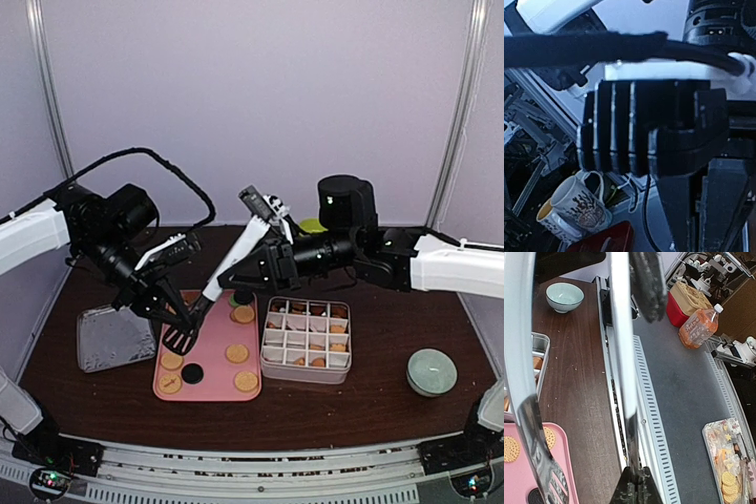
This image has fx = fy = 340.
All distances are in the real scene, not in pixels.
- distance from pixel (x=533, y=179) to pixel (x=534, y=249): 39.3 inches
- pixel (x=583, y=183) depth: 32.4 inches
- pixel (x=755, y=58) depth: 6.3 inches
- pixel (x=534, y=249) depth: 120.7 inches
- spatial distance pixel (x=755, y=58) to pixel (x=601, y=177): 28.0 inches
- pixel (x=533, y=179) z-depth: 152.6 inches
- pixel (x=601, y=177)/pixel (x=549, y=74) closer to camera: pixel (x=549, y=74)
- pixel (x=618, y=133) depth (from camera): 3.2 inches
